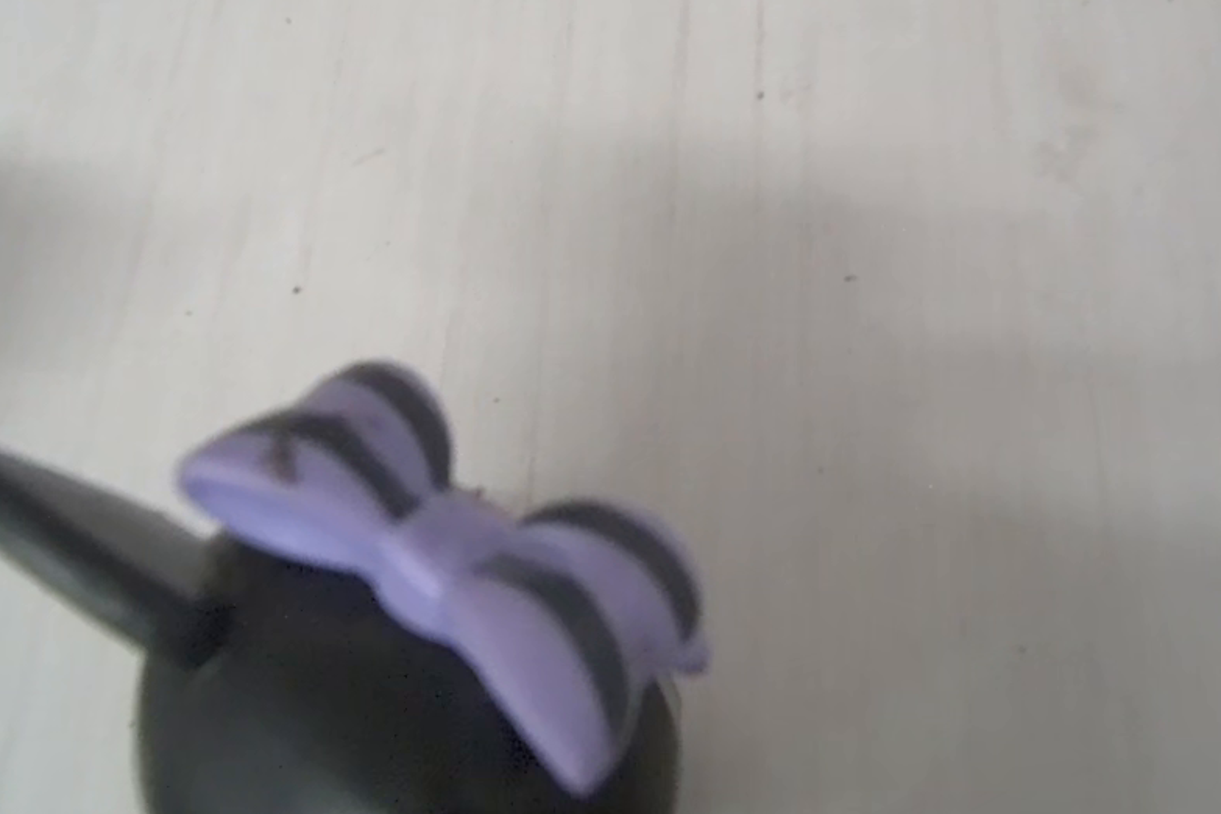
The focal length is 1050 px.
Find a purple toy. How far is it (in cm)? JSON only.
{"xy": [563, 605], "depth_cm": 5.8}
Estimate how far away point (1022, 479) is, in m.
0.112
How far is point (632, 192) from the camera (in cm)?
13.1
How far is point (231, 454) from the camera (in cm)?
6.2
